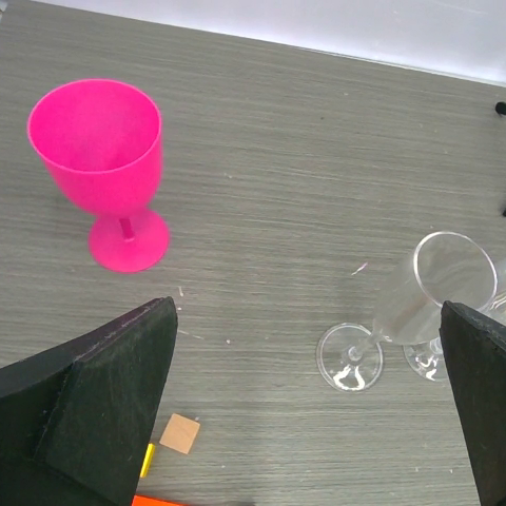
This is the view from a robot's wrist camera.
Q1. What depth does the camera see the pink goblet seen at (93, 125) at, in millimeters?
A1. 346

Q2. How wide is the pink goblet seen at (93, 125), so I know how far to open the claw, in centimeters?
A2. 7.6

